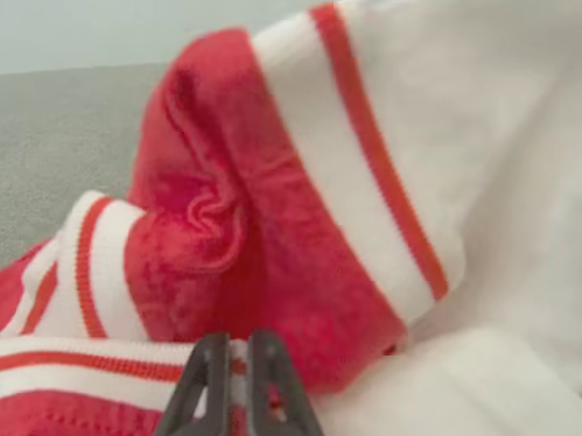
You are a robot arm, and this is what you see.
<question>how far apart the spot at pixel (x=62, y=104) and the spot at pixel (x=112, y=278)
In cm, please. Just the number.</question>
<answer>32.8</answer>
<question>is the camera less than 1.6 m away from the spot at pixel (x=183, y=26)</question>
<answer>yep</answer>
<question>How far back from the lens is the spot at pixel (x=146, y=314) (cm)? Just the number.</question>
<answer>11.5</answer>
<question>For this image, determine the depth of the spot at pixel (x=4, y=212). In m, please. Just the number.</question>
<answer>0.296</answer>
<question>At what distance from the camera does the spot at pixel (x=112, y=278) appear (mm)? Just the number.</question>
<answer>117</answer>
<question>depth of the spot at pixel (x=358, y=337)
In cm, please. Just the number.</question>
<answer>12.0</answer>
